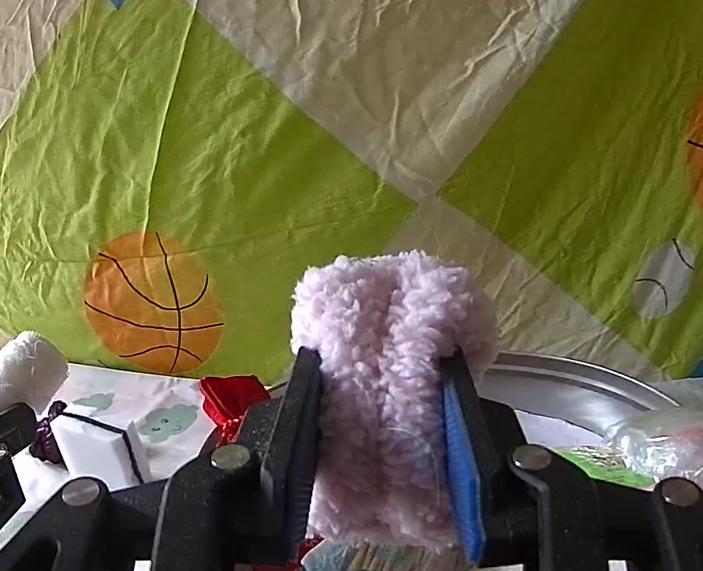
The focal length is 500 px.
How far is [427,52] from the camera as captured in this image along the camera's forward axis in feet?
1.133

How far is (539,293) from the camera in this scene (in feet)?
1.335

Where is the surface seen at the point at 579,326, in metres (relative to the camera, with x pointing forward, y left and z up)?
(0.405, -0.198, -0.039)

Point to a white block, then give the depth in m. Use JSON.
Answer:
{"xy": [94, 446], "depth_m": 0.278}

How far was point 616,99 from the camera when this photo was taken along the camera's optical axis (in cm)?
34.9

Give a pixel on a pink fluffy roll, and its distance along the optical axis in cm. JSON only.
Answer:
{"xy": [391, 381], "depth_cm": 10.6}

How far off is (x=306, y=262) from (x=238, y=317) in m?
0.085

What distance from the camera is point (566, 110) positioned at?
0.353 meters

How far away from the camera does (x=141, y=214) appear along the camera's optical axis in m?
0.402

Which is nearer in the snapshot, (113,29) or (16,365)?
(16,365)

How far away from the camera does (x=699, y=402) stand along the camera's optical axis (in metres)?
0.344

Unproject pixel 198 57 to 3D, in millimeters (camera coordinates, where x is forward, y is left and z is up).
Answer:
(363, 127, 182)

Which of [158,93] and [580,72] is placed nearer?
[580,72]

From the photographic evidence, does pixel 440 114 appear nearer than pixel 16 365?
No

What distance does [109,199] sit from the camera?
0.405 metres

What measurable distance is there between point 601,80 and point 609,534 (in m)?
0.380

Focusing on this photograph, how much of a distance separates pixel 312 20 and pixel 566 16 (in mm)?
199

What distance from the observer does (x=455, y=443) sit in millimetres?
89

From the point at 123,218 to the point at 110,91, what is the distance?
0.114 metres
